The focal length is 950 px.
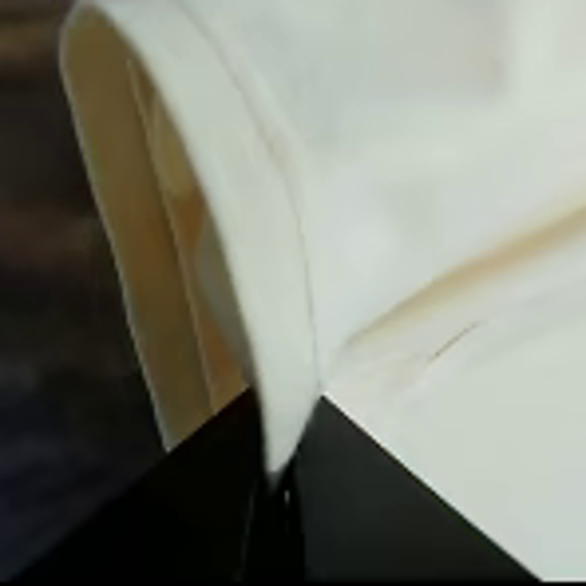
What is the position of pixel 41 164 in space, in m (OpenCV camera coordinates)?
(-0.046, -0.024, 0.174)

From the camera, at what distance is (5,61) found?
166 millimetres

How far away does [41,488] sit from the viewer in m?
0.191

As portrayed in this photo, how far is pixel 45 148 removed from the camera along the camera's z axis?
0.571 feet

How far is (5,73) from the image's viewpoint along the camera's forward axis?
167mm

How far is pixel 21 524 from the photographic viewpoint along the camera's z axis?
19.1cm

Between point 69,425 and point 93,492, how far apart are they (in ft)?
0.056

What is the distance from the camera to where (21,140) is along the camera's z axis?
0.171m

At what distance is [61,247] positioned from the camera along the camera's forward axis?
0.592 feet

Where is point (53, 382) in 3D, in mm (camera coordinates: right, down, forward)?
(-47, 18, 187)

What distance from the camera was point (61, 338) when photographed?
0.185 m

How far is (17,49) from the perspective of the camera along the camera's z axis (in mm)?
167

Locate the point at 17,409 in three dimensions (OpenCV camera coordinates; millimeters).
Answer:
(-53, 23, 184)
